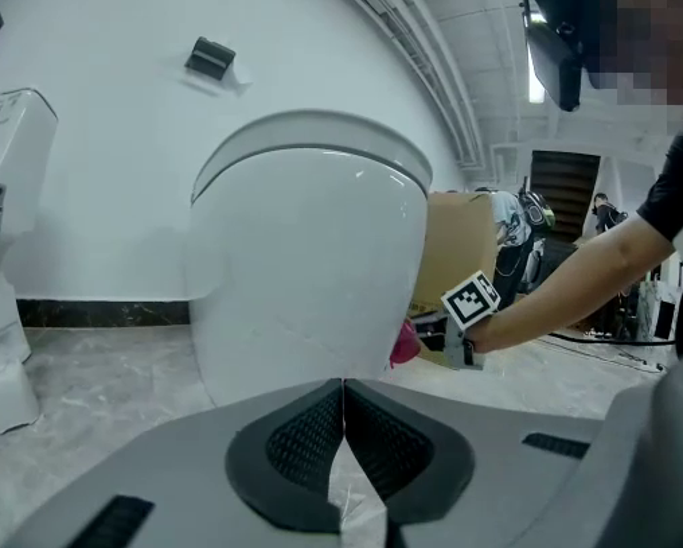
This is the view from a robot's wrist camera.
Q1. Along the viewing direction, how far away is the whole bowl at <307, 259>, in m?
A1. 0.199 m

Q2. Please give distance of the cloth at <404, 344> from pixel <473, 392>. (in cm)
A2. 36.8 cm

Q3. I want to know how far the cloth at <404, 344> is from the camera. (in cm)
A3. 38.2 cm

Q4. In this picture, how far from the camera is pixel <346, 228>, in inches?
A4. 7.8 in

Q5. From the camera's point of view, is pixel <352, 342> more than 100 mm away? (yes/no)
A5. yes

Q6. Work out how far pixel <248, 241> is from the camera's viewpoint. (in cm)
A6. 20.9 cm

